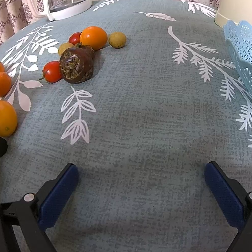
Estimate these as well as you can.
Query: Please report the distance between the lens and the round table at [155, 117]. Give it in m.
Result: 0.131 m
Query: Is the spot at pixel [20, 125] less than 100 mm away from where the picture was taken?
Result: no
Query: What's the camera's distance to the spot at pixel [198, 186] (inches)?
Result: 3.8 in
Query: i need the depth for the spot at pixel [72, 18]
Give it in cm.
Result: 32.0 cm
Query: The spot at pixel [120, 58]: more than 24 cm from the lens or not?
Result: no
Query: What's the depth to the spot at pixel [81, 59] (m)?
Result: 0.151 m
